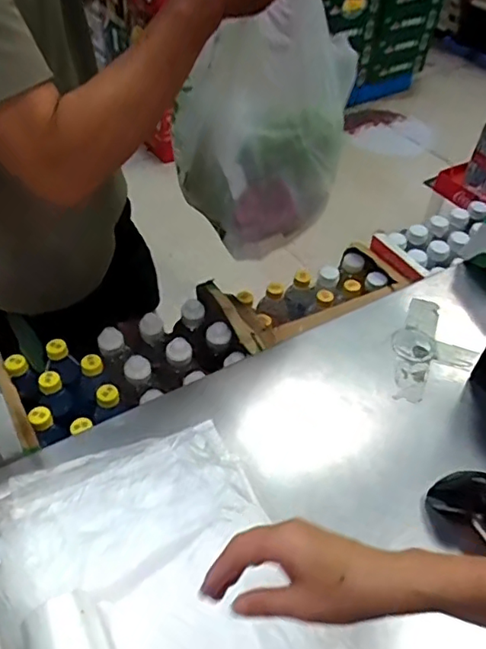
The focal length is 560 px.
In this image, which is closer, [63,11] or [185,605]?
[185,605]

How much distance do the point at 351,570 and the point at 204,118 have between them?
1.853 feet

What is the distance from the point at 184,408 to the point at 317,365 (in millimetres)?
201

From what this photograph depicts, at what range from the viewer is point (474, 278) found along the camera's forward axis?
0.999 meters

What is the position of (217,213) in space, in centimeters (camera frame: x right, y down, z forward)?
(-3.6, -15.8, 80.0)

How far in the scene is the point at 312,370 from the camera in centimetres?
80.0

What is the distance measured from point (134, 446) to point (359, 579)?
38.4 centimetres

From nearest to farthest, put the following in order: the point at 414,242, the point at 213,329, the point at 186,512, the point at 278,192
the point at 186,512 < the point at 278,192 < the point at 213,329 < the point at 414,242

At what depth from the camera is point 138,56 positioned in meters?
0.545

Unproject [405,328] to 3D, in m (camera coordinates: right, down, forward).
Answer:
(0.258, 0.006, 0.903)

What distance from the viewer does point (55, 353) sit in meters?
0.871

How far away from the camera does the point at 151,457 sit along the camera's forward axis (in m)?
0.678

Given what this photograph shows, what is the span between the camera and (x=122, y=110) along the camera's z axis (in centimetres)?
55.7

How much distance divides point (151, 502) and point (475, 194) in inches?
47.96

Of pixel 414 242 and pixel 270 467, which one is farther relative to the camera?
pixel 414 242

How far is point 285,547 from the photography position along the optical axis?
40.0 cm

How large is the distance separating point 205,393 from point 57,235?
1.061 ft

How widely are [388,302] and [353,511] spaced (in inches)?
15.48

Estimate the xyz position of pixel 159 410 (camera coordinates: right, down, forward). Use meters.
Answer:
(-0.110, 0.113, 0.740)

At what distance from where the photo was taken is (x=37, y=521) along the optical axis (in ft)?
2.016

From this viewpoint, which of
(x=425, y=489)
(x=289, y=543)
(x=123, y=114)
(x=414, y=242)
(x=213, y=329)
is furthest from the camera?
(x=414, y=242)

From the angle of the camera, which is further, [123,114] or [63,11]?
[63,11]

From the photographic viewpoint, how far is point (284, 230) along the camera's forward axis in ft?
2.798
